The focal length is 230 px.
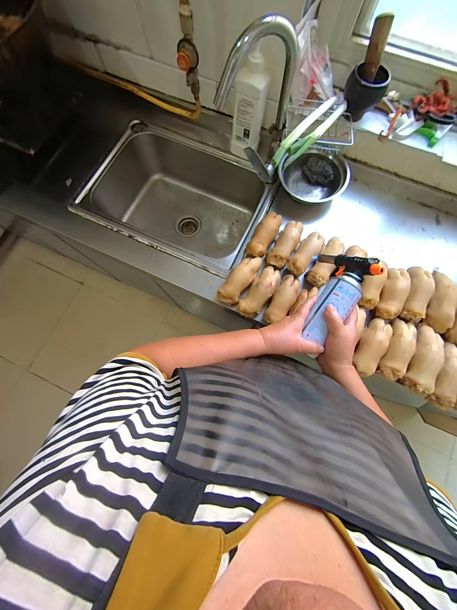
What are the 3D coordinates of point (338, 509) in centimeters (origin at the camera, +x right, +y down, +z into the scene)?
(8.4, 15.6, 17.0)

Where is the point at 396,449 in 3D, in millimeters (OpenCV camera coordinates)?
(202, 175, 270)

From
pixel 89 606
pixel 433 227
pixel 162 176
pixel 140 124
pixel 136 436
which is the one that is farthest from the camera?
pixel 162 176

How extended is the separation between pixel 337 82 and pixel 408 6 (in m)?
0.171

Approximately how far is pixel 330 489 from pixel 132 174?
1036mm

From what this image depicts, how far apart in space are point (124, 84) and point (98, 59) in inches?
3.84

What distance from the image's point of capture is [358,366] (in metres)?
0.575

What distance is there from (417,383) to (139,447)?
0.659 meters

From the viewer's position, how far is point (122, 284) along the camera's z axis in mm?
1397

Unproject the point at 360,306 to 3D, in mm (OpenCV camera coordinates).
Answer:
(359, 5, 614)

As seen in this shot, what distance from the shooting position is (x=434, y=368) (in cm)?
55.7

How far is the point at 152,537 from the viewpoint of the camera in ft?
0.430

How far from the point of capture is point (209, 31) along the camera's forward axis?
58.8cm

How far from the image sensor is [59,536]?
5.08 inches

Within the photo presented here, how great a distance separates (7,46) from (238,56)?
1.590ft

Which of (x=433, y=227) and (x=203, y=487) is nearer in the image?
(x=203, y=487)

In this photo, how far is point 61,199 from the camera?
2.489ft

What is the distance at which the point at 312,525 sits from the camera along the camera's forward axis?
15.7 centimetres

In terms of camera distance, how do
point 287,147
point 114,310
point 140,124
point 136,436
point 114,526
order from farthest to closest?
point 114,310
point 140,124
point 287,147
point 136,436
point 114,526

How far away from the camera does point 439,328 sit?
2.008 ft

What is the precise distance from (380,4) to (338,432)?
37.38 inches

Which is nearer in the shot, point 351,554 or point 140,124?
point 351,554

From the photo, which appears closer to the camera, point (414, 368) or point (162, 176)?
point (414, 368)
